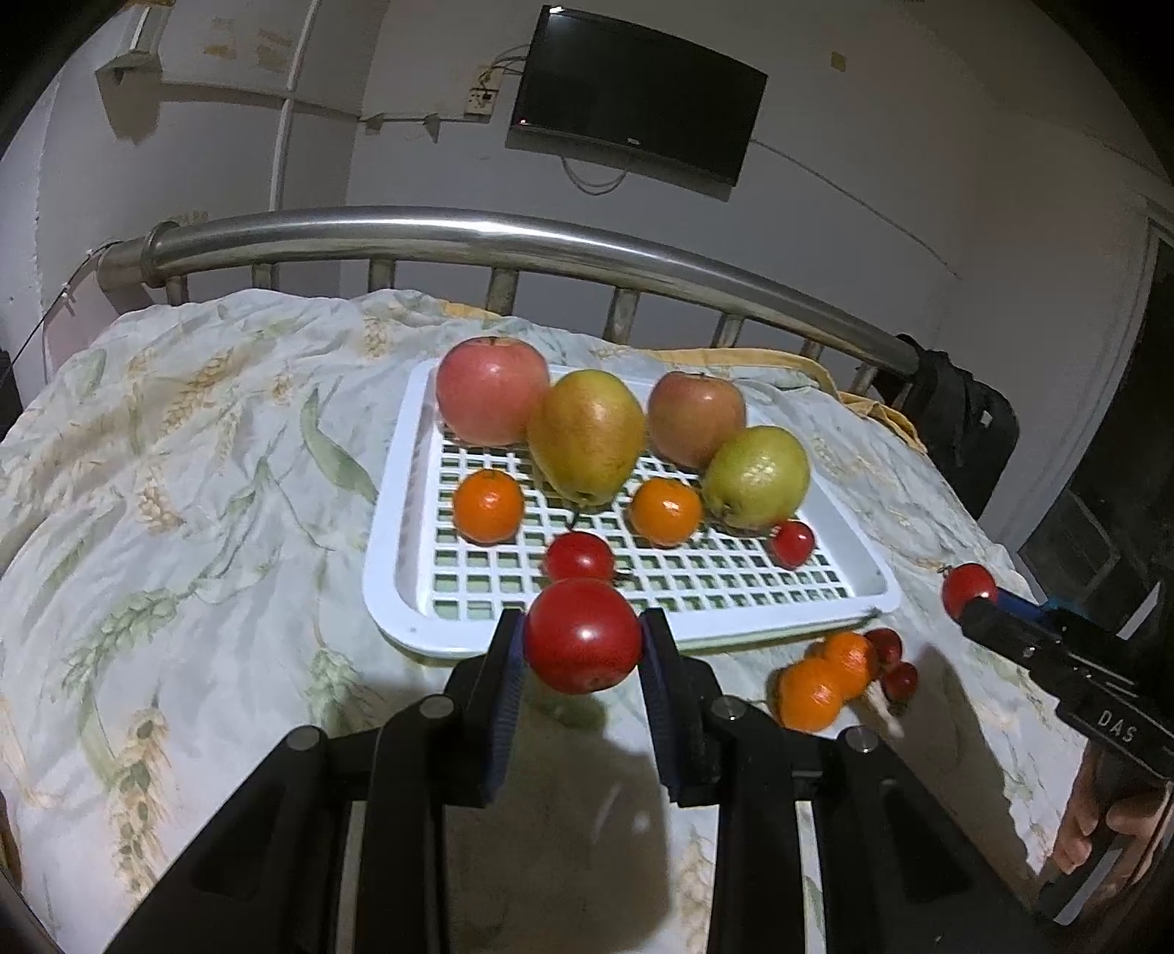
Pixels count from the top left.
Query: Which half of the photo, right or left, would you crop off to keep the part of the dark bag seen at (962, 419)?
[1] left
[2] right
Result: 1
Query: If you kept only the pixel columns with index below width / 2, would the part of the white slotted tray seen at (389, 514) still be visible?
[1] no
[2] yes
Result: 2
